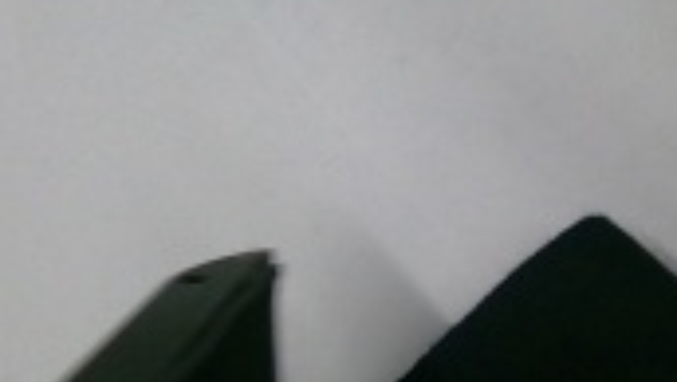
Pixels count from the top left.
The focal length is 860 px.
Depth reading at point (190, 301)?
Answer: about 8.7 centimeters
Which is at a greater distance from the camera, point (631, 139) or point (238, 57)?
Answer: point (238, 57)
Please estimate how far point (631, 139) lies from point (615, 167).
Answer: about 0.5 centimeters
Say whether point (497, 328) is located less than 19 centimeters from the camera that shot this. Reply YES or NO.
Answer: YES
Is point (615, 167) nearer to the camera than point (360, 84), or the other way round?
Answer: point (615, 167)
